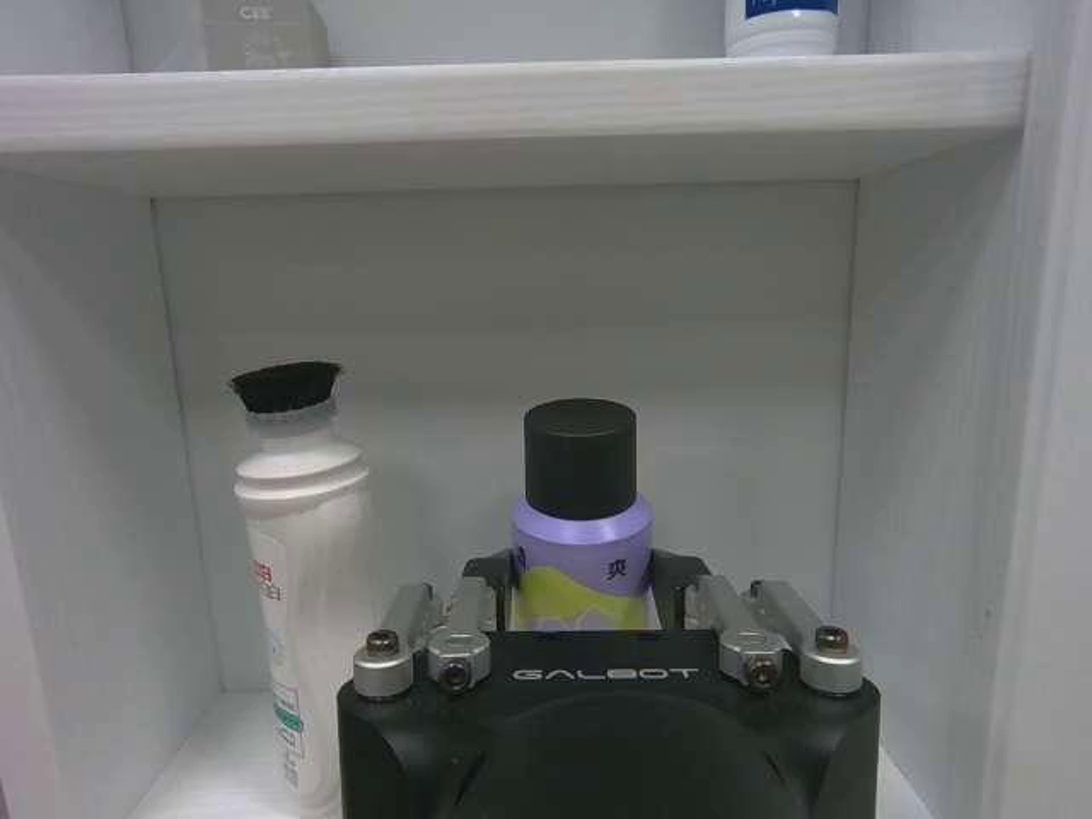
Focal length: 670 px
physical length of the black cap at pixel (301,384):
28 millimeters
